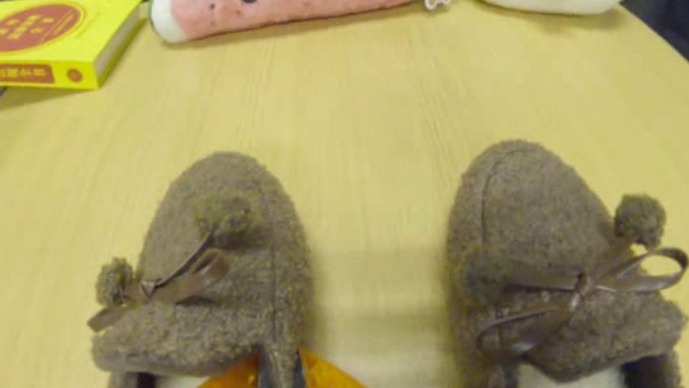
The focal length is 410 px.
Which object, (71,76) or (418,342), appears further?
(71,76)

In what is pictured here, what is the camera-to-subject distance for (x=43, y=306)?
0.206m

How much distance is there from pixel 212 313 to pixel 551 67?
0.332 metres

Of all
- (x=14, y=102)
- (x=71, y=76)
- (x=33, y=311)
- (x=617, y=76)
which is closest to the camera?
(x=33, y=311)

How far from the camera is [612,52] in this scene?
0.314 meters

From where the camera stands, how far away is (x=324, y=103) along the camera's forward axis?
300mm

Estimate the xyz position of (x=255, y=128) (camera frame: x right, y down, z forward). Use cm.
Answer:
(-6.5, -5.5, 29.0)

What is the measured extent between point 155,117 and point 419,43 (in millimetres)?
244

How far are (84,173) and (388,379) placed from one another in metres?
0.281

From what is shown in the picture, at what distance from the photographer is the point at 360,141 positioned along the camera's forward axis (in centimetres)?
27.1

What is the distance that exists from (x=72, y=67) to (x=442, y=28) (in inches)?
14.66

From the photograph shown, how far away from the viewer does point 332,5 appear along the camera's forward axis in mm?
359

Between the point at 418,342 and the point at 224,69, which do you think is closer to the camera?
the point at 418,342

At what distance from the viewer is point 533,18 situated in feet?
1.179

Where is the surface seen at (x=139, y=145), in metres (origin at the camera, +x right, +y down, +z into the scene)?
(-0.162, -0.044, 0.293)

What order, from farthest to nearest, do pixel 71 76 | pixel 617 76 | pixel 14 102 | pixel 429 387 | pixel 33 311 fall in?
1. pixel 14 102
2. pixel 71 76
3. pixel 617 76
4. pixel 33 311
5. pixel 429 387

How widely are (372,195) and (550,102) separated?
0.549ft

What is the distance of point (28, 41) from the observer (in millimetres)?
318

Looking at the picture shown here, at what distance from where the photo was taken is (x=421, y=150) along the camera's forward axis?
260 mm

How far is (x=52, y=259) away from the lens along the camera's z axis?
0.230 meters

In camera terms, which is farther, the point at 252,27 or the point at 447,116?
the point at 252,27

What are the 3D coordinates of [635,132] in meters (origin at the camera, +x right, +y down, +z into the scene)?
(0.227, -0.049, 0.251)

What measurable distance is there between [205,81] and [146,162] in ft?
0.360
